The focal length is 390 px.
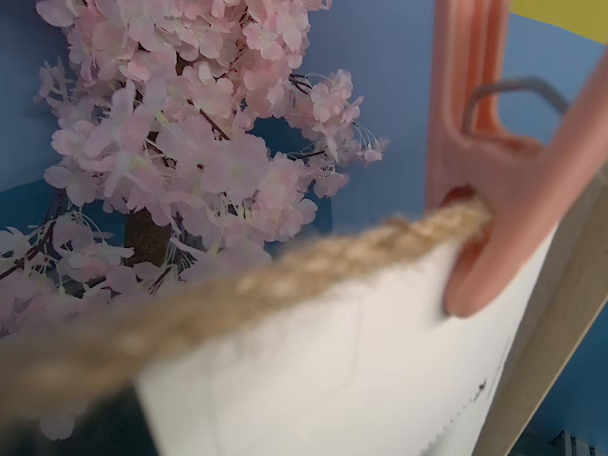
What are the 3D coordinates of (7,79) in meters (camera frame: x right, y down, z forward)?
(-0.274, -0.131, 0.421)

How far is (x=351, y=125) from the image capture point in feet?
1.752

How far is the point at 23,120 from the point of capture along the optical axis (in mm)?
445

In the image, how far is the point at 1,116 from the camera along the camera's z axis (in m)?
0.431

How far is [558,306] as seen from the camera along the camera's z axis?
131 mm

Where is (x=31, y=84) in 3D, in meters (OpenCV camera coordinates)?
(-0.263, -0.132, 0.437)

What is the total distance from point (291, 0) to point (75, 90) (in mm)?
212

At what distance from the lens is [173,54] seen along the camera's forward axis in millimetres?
328

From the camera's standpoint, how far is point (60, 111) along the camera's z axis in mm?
403

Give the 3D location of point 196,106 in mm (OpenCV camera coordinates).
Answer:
(-87, -96, 354)

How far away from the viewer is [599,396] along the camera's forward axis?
1.677ft

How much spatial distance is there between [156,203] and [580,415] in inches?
25.41

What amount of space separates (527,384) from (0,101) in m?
0.496

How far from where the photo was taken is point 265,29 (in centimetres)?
35.1

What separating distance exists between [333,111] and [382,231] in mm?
428

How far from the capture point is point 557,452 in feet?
1.764
